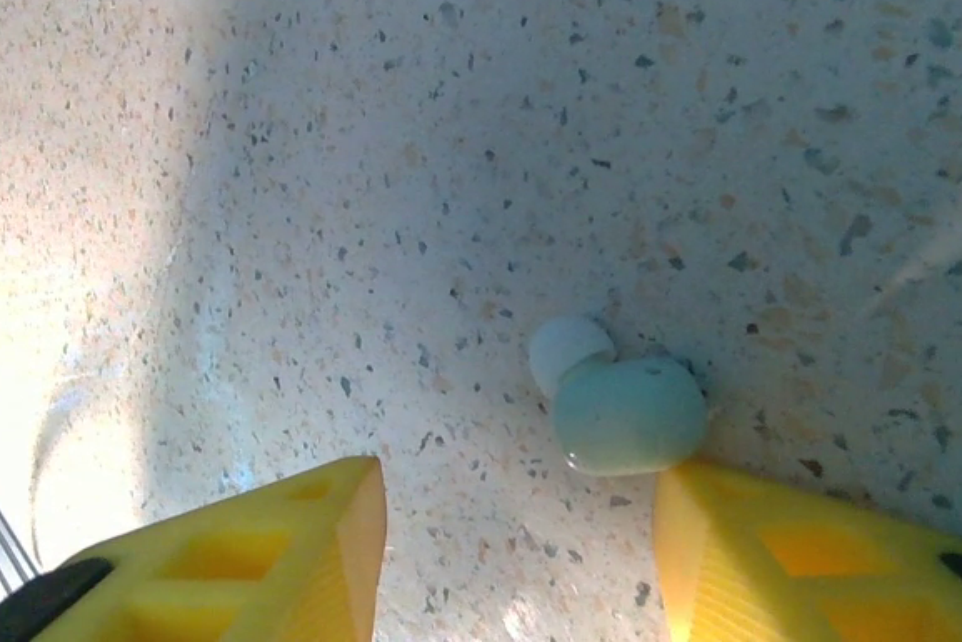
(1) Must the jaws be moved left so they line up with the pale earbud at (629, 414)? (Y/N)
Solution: N
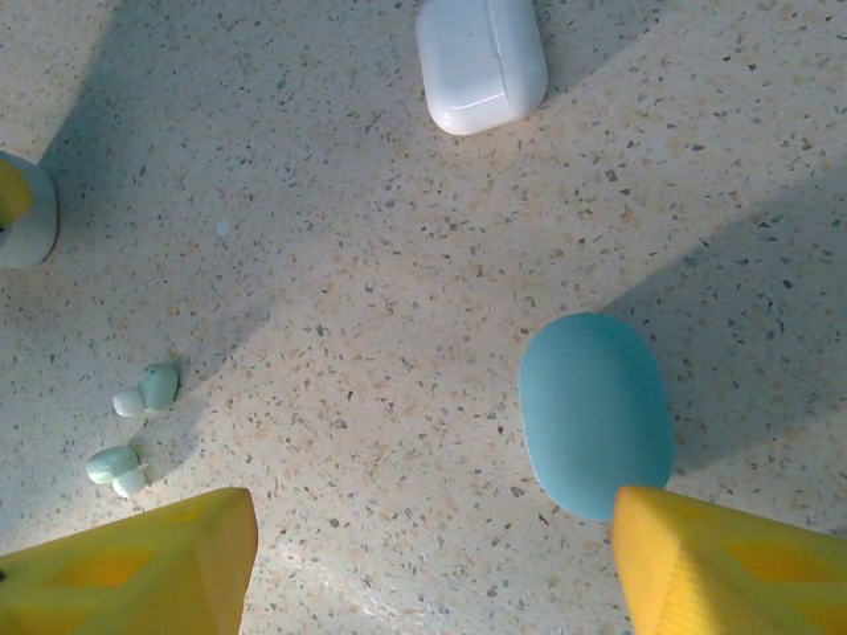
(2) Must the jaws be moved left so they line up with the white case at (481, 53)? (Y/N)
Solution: N
